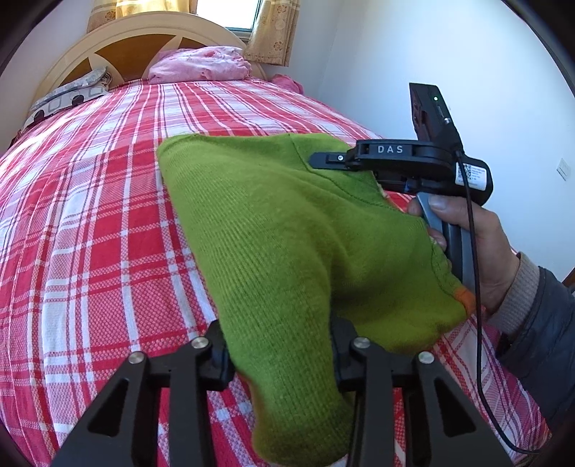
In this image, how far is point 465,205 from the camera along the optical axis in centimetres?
13.6

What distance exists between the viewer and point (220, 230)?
0.334 ft

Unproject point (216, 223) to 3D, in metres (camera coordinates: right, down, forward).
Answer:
(-0.031, -0.011, 0.105)

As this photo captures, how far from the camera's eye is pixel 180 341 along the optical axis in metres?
0.115

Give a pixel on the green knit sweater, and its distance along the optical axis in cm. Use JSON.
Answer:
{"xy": [288, 230], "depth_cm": 10.0}

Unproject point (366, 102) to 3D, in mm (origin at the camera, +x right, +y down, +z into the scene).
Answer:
(687, -1143, 1383)

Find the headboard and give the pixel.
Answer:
[119,47]

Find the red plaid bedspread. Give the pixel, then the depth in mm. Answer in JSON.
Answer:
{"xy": [108, 216], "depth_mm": 167}

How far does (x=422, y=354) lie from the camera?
65 millimetres

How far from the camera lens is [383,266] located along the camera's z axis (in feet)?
0.472

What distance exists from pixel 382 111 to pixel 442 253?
1.649 m

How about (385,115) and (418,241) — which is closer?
(418,241)

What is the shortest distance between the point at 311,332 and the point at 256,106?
598 mm

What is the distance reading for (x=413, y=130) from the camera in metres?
1.142

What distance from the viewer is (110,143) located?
0.907 ft

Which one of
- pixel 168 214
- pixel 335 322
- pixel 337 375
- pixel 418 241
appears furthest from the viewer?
pixel 168 214

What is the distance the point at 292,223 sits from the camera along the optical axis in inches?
4.12

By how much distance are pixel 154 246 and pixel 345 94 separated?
2018 mm

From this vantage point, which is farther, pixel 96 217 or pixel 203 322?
pixel 96 217

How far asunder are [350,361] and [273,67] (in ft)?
6.515
